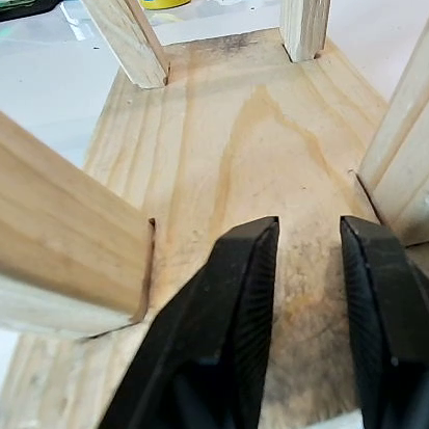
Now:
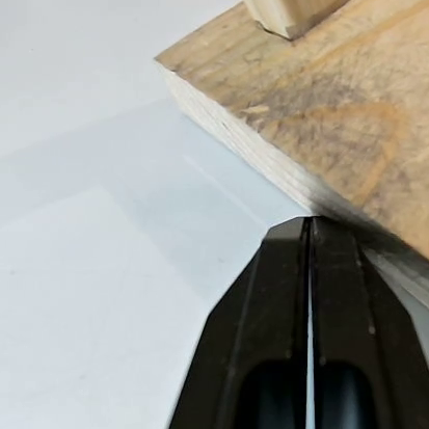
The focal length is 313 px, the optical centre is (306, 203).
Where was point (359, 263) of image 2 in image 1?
on the gripper
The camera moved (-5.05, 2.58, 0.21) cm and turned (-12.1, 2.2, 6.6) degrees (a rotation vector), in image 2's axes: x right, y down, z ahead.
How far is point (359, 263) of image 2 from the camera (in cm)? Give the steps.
Match in image 1: it moves with the camera, so can't triangulate
Estimated depth ≈ 6.8 cm
